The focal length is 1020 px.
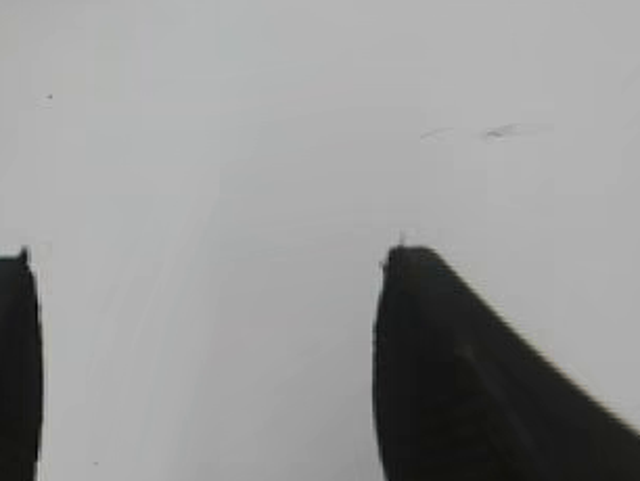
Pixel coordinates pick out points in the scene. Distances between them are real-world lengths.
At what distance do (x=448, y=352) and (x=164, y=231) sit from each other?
0.27 m

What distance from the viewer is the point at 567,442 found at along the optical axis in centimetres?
8.4

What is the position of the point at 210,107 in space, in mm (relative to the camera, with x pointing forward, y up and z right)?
(388, 51, -42)

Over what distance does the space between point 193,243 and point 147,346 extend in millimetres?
40

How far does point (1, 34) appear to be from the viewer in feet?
1.30

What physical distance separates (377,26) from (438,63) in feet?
0.10

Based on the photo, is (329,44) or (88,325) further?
(329,44)

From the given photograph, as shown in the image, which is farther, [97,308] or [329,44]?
[329,44]

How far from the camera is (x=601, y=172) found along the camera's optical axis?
0.39m

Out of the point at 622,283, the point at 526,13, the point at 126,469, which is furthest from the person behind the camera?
the point at 526,13

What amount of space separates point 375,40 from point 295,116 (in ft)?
0.16

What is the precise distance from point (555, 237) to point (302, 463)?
0.399 ft

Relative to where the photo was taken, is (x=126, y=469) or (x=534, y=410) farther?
(x=126, y=469)

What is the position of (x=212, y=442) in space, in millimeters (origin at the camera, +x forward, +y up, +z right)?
(331, -63, -34)

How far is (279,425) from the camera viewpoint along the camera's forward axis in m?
0.34

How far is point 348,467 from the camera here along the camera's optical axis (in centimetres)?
33.2

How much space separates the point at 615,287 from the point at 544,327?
0.100ft

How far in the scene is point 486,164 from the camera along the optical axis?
15.21 inches

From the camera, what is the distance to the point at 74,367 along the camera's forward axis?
1.106ft

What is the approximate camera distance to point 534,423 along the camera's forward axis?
0.285ft

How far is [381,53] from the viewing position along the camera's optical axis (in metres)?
0.41

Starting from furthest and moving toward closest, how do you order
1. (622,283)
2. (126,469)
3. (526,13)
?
1. (526,13)
2. (622,283)
3. (126,469)

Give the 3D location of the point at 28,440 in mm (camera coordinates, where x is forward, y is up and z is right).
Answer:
(112, -21, -31)
